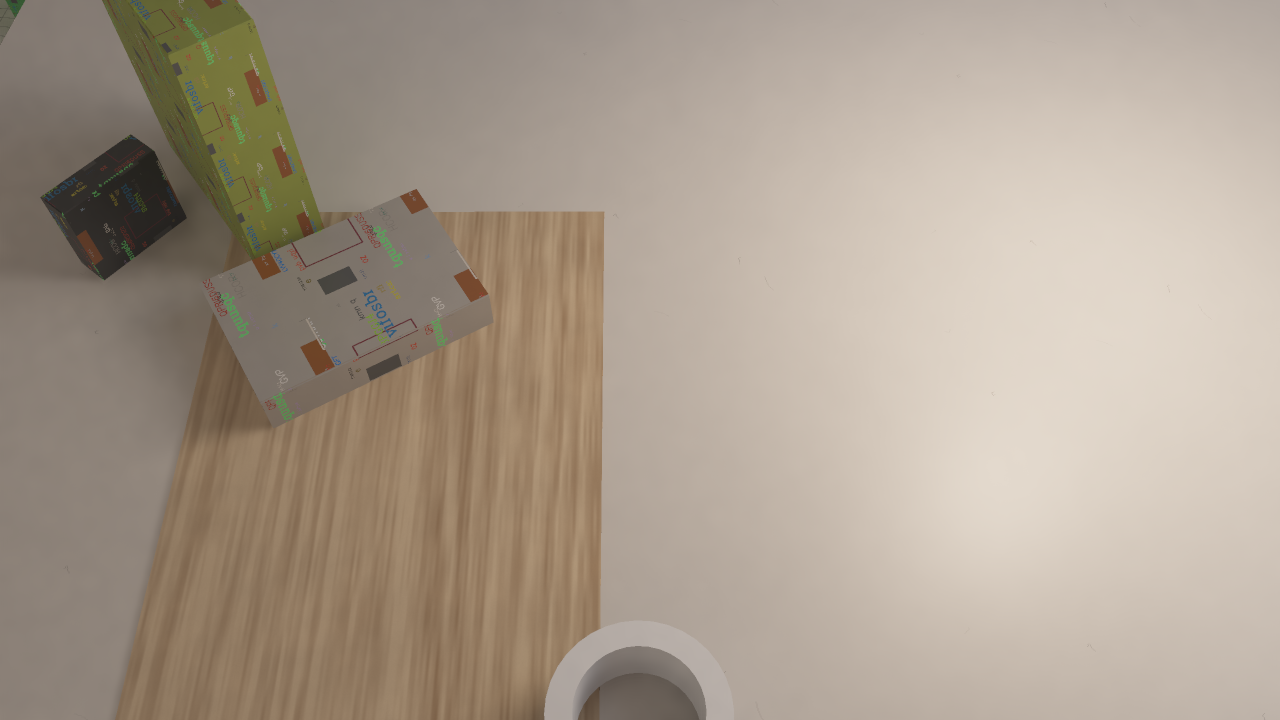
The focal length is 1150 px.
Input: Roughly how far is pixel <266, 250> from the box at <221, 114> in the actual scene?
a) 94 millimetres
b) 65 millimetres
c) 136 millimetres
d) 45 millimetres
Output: c
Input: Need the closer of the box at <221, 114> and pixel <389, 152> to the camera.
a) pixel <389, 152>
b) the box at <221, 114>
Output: b
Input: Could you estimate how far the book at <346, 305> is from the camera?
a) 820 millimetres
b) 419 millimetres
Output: a
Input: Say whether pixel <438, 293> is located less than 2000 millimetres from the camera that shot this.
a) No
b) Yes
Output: b
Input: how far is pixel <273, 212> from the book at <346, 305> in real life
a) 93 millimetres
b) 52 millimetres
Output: a
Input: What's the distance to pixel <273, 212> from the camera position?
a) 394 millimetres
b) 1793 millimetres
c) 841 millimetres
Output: c
